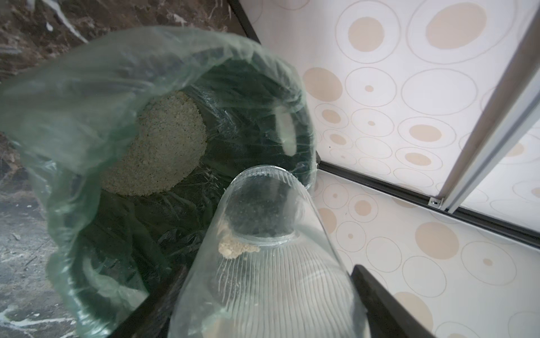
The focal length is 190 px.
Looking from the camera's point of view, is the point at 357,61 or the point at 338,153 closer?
the point at 357,61

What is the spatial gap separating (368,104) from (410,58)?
0.435ft

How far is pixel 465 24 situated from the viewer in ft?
0.785

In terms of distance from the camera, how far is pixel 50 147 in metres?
0.064

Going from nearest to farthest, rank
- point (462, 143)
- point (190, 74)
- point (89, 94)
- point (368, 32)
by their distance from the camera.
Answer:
point (89, 94) → point (190, 74) → point (368, 32) → point (462, 143)

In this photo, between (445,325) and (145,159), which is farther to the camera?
(445,325)

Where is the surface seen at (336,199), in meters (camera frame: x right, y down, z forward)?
(0.287, 0.121, 0.791)

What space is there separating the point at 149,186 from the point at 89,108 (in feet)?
0.889

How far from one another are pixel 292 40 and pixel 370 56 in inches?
6.19

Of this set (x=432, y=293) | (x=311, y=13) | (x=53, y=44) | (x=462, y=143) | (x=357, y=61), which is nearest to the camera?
(x=53, y=44)

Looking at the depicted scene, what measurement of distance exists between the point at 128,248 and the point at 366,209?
0.756m

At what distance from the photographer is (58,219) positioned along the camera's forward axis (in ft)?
0.236

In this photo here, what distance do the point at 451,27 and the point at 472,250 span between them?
2.009 feet

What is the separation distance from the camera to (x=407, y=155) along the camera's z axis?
518mm

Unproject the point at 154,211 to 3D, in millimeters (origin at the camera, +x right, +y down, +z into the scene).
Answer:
(-161, 57, 268)

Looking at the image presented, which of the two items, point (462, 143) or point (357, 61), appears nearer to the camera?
point (357, 61)

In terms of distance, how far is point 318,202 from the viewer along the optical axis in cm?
82.0

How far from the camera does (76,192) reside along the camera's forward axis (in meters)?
0.072

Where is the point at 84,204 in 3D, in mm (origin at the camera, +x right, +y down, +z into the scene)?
(-75, 14, 77)

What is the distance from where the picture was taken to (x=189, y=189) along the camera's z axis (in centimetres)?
31.3

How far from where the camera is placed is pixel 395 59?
32.2cm

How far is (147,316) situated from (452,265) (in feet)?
2.620

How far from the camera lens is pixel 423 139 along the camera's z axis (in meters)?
0.437
